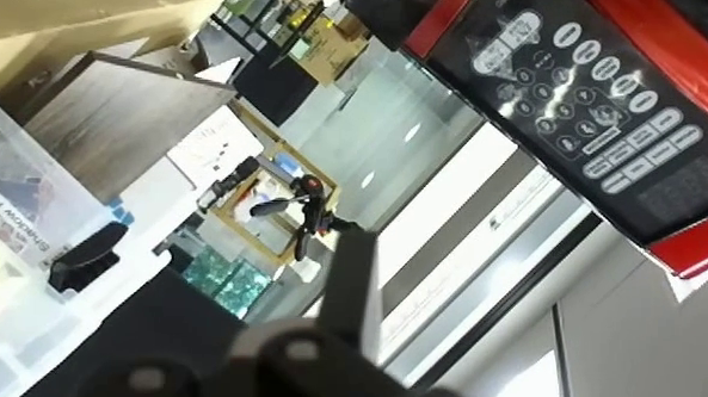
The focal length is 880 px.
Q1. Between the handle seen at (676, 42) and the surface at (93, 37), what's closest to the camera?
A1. The handle seen at (676, 42) is nearer.

